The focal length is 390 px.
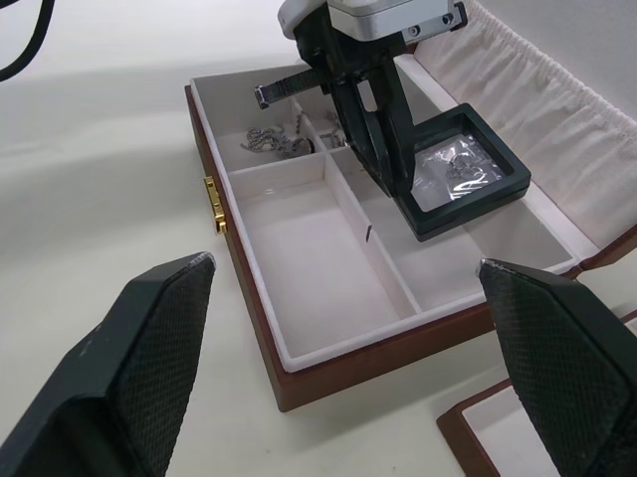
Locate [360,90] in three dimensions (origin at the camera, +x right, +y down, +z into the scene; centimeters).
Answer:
(2.6, -8.6, 22.8)

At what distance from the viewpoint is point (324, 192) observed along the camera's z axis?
279 millimetres

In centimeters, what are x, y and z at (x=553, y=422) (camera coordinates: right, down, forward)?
(4.5, 3.5, 7.4)

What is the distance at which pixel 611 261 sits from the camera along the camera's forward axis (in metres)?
0.207

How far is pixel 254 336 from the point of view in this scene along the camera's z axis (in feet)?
0.720

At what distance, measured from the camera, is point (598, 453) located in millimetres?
63

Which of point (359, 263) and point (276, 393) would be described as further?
point (359, 263)

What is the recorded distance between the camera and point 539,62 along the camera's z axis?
0.231 meters

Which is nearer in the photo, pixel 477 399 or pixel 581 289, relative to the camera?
pixel 581 289

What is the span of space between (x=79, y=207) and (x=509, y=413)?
295 mm

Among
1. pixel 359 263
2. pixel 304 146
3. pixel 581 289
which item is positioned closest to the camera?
pixel 581 289

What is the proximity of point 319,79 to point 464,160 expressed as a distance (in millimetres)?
100

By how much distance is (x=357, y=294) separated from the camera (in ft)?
0.760

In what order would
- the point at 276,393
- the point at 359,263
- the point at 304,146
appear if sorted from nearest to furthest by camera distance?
the point at 276,393 < the point at 359,263 < the point at 304,146

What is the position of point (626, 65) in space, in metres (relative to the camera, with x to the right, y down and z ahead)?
(0.156, -0.088, 0.194)

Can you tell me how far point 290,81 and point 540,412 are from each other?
0.678ft

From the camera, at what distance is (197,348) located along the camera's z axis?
9.1cm

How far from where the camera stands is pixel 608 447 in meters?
0.061

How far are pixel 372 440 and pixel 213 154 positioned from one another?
17.6 cm

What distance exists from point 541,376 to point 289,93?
0.667 ft

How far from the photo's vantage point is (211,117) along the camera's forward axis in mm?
293

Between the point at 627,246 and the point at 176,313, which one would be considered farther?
the point at 627,246
